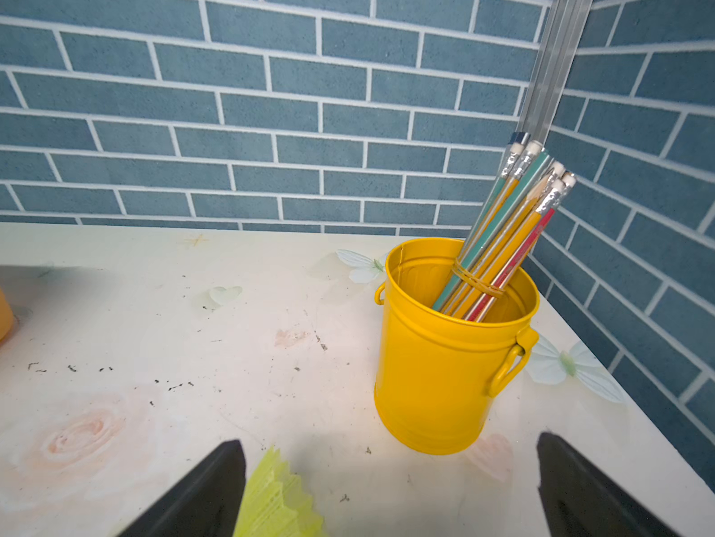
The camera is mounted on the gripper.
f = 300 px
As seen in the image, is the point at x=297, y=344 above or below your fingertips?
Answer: In the image, the point at x=297, y=344 is above the fingertips.
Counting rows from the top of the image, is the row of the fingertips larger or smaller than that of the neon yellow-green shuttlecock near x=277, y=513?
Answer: The row number is smaller for the fingertips.
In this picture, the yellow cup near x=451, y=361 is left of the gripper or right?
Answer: Hmm, right.
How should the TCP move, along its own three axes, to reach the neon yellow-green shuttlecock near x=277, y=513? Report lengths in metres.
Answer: You'd move 0.062 metres left, 0.109 metres down and 0.039 metres forward.
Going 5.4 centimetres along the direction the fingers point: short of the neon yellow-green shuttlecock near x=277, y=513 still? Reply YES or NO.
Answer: NO
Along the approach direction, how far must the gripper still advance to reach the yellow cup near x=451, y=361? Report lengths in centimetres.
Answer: About 7.2 centimetres.
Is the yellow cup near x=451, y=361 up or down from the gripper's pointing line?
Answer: For pointing at the yellow cup near x=451, y=361, the required vertical shift in the gripper frame is down.
